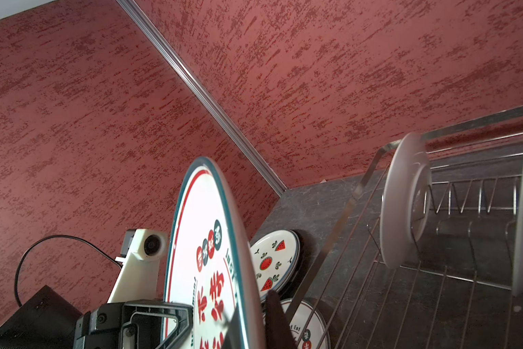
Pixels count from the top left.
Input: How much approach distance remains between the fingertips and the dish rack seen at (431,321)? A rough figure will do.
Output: Along the tool axis, the dish rack sits beyond the tool tip by 0.12 meters.
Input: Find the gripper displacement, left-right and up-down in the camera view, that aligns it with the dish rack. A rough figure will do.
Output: Centering the claw on the dish rack means moving it 0.22 meters right and 0.20 meters down.
